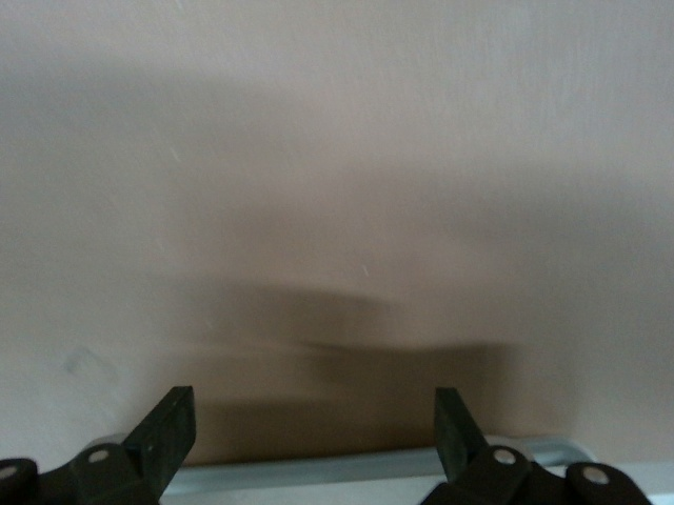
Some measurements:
Guess how far point (147, 261) is from the lens. Use a full sentence. Seen from the camera, point (147, 261) lies at a depth of 18.6 cm.
Tell me the distance between the camera and point (273, 375). Use a full sentence. The distance between the camera and point (273, 375) comes out to 21.2 cm.
How far does the camera sit from point (36, 27)? Tell me briefly. The scene depth at point (36, 27) is 14.9 cm.
Length of the straight line joining point (36, 27) and point (181, 37)? Tell me briefly. Between point (36, 27) and point (181, 37), the distance is 5.3 cm.
How far from the camera would you say point (620, 280) is? Tell me briefly. Point (620, 280) appears at a camera distance of 19.0 cm.
please estimate depth for point (66, 21)
Tell me briefly. Looking through the camera, point (66, 21) is about 14.9 cm away.
